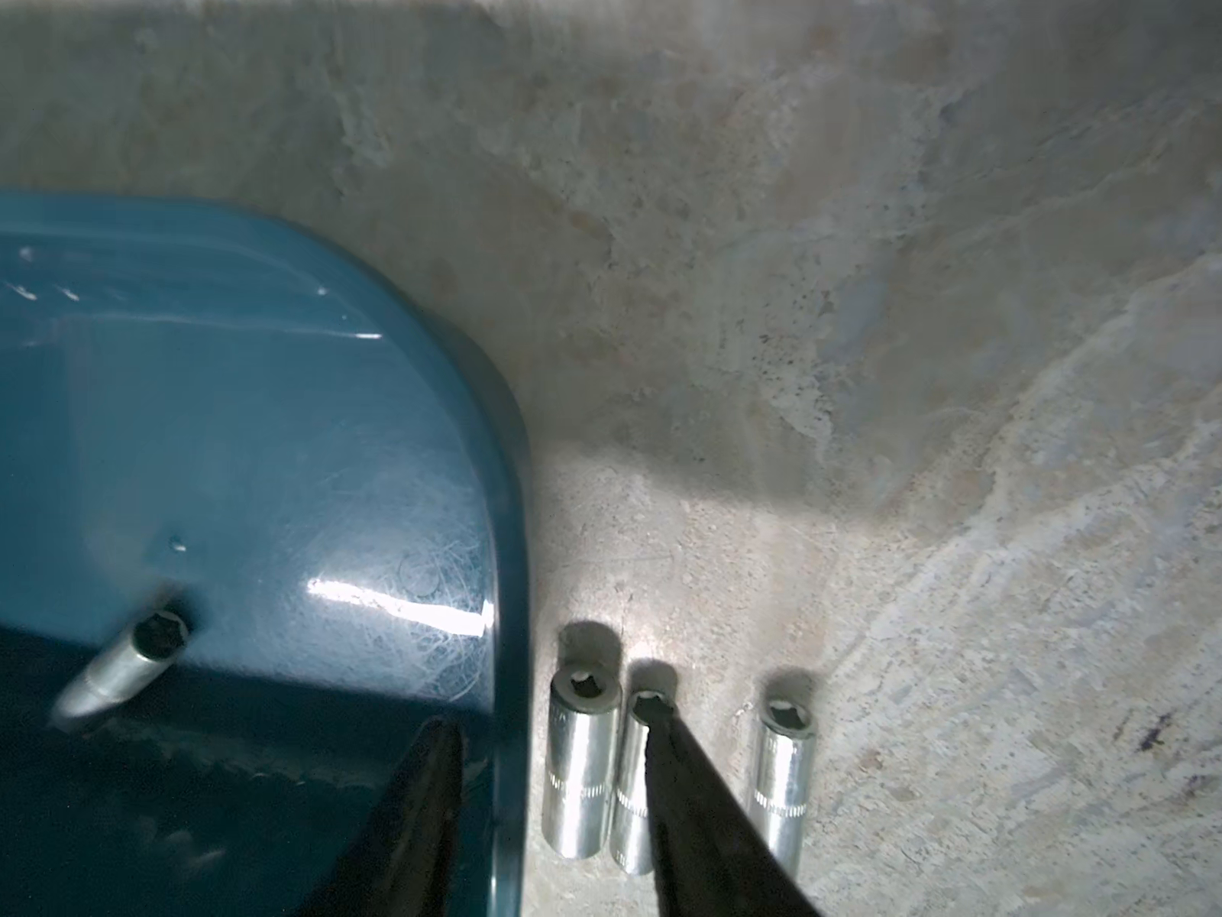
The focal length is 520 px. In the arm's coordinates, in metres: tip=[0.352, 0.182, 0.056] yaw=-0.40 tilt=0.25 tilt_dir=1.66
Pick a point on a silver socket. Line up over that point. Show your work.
Silver socket: pixel (585, 704)
Spot straight below the gripper: (568, 597)
Gap right in the image ≈ 0.006 m
Gap up in the image ≈ -0.021 m
Image right, in the arm's axes = (cos(yaw), sin(yaw)) = (cos(-0.40), sin(-0.40)) = (0.921, -0.389)
Image up, in the arm's axes = (-sin(yaw), cos(yaw)) = (0.389, 0.921)
Move = gap right · image right + gap up · image up = 0.006 · (0.921, -0.389) + (-0.021) · (0.389, 0.921) = (-0.003, -0.022) m
Goal = tip + move = (0.352, 0.182) + (-0.003, -0.022) = (0.349, 0.160) m
Length of the move = √((-0.003)² + (-0.022)²) = 0.022 m
Lined up to begin with (within 0.02 m)? 0.022 ≥ 0.02, so no
